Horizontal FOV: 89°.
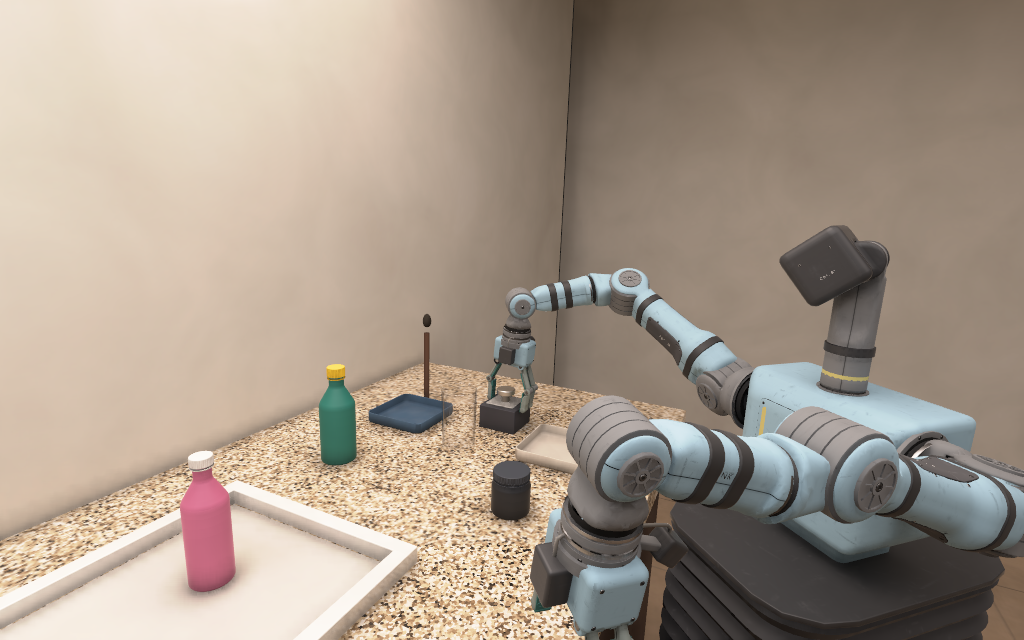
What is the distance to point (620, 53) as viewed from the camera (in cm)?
268.4

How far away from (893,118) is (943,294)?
2.590 ft

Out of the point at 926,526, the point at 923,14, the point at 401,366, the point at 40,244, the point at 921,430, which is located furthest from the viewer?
the point at 923,14

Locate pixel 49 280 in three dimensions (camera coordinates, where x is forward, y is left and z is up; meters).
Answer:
(0.785, 0.690, 0.059)

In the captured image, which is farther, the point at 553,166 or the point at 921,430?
the point at 553,166

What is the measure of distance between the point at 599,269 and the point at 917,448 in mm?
2313

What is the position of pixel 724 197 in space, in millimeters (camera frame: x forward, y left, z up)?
(2591, -1046, 603)

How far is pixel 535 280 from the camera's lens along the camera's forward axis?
8.094 ft

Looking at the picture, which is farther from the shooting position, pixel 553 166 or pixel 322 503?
pixel 553 166

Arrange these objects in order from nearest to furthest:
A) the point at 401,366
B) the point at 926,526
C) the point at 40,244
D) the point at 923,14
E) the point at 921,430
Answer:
1. the point at 926,526
2. the point at 921,430
3. the point at 40,244
4. the point at 401,366
5. the point at 923,14

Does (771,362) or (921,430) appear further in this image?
(771,362)

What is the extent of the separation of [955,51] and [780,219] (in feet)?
2.891

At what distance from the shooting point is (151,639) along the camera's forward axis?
608 millimetres

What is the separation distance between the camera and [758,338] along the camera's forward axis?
103.78 inches

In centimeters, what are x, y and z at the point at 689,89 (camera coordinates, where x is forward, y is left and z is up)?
(257.5, -86.9, 112.8)

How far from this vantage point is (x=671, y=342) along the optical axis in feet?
3.473

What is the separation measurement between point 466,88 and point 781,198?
1.619 metres

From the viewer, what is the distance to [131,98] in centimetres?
85.3

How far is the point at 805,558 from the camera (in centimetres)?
78.6

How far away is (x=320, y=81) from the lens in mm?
1193

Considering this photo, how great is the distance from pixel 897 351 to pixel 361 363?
2.365m

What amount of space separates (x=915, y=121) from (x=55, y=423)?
296.3 cm

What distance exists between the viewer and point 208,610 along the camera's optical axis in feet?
2.145
